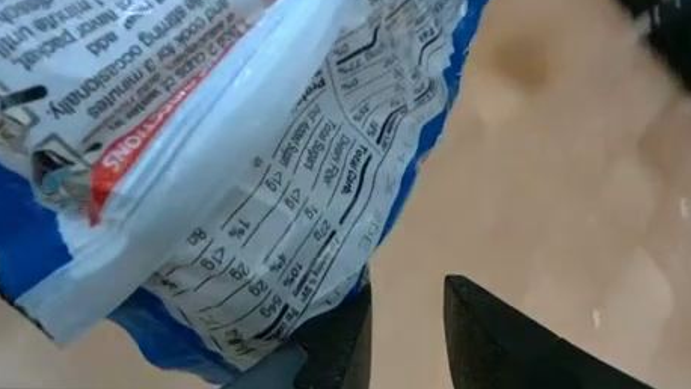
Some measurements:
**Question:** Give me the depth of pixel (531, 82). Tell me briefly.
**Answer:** Roughly 0.397 meters.

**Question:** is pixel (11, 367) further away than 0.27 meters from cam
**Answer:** Nope.

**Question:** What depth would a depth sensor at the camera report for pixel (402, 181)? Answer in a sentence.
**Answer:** The camera is 0.095 meters from pixel (402, 181).

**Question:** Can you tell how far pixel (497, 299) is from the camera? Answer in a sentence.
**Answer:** It's roughly 0.090 meters from the lens.

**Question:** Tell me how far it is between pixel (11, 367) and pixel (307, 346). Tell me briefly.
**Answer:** Just about 0.142 meters.

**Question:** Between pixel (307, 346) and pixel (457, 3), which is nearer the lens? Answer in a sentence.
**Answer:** It's pixel (307, 346).

